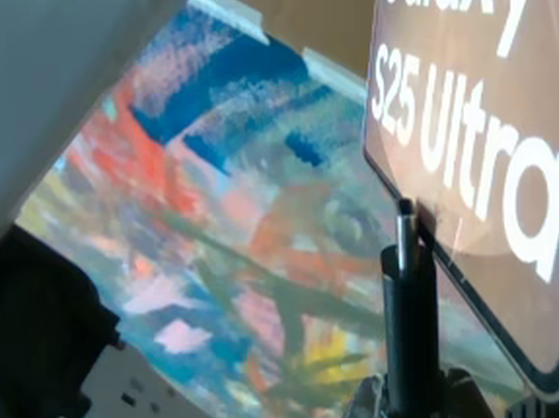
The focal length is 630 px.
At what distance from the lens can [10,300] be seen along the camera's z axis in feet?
1.023

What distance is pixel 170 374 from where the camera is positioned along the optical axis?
5.034ft

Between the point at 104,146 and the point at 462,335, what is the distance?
681mm

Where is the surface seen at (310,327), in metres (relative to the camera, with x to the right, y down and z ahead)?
(0.066, 0.229, 1.240)

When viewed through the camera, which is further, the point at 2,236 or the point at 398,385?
the point at 2,236

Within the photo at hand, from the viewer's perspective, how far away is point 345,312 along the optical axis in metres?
1.171

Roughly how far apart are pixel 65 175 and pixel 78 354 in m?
0.881

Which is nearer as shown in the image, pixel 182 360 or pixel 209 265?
pixel 209 265

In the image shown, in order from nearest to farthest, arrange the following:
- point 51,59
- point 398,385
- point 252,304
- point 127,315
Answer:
1. point 398,385
2. point 51,59
3. point 252,304
4. point 127,315

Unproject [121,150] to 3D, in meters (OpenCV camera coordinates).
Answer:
(-0.242, -0.094, 1.061)

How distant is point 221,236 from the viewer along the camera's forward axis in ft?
3.695

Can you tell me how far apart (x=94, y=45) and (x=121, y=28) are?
0.039 feet

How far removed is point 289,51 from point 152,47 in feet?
0.625

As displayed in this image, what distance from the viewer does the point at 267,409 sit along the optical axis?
1513mm

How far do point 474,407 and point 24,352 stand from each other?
0.881 ft

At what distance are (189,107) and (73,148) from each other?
0.257 m

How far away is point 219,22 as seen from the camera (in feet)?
2.723

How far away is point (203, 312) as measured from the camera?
131.5cm

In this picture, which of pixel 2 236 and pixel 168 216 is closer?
pixel 2 236

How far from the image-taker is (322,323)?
121.9cm

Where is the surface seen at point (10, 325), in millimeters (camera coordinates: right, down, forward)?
(-116, 52, 308)

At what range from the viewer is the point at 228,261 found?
1.174 metres

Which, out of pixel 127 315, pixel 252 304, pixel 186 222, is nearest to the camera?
pixel 186 222
